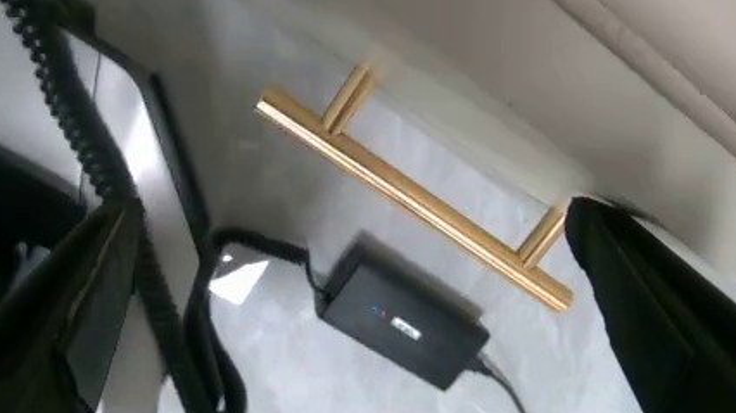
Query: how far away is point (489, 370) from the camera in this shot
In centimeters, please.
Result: 74.3 centimeters
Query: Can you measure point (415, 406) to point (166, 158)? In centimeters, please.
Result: 50.7 centimeters
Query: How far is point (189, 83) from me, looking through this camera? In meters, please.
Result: 0.592 meters
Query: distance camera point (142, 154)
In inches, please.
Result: 14.8 inches
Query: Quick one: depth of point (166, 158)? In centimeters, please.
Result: 37.9 centimeters
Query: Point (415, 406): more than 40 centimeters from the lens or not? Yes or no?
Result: yes
